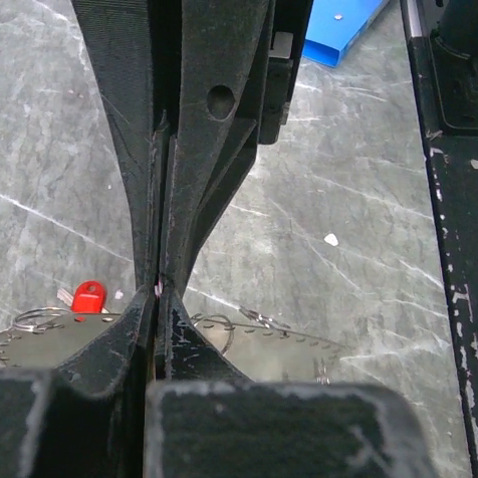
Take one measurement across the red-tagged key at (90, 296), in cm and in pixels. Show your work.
Physical span: about 2.4 cm
Edge pixels: (73, 296), (105, 296)
Span in pixels = 105 - 73 = 32 px
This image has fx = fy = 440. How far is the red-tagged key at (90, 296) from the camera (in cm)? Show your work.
Distance from the camera = focal length * physical span / span in pixels = 440 * 2.4 / 32 = 33.0 cm
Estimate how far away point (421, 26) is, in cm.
40.1
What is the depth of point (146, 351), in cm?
9.1
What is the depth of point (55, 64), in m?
0.449
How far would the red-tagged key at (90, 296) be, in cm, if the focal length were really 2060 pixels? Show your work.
Distance from the camera = focal length * physical span / span in pixels = 2060 * 2.4 / 32 = 154.5 cm
